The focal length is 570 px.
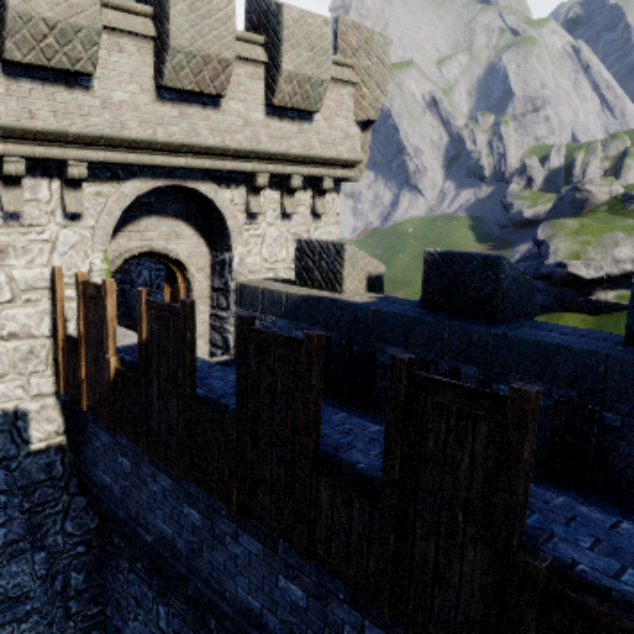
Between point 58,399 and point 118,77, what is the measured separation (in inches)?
221

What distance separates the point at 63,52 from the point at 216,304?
5.94 metres

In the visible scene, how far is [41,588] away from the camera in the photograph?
32.6 ft

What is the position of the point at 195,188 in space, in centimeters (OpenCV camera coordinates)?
(-243, -253, 1099)

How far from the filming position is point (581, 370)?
744cm

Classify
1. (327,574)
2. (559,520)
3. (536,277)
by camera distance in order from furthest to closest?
(536,277) → (327,574) → (559,520)

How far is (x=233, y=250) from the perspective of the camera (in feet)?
39.2

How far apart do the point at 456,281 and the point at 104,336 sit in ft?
17.7

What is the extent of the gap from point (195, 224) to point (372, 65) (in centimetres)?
542

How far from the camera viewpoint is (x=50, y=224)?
9.13 metres

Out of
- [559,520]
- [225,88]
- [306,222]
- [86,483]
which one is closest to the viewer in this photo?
[559,520]

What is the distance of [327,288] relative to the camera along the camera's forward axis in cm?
1106

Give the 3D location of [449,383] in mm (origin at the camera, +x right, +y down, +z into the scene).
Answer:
(915, 468, 4212)

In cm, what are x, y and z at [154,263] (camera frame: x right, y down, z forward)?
(-511, -168, 1727)

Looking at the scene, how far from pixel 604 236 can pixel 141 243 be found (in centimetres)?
4546

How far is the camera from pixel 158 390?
7138mm

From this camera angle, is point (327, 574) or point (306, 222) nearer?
point (327, 574)

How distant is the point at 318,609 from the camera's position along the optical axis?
19.1ft

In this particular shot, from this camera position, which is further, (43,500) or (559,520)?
(43,500)

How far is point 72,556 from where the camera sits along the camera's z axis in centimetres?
1042

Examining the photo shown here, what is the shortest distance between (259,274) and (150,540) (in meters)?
6.30

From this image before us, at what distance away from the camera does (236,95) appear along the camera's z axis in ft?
35.6

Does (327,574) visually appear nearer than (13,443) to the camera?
Yes
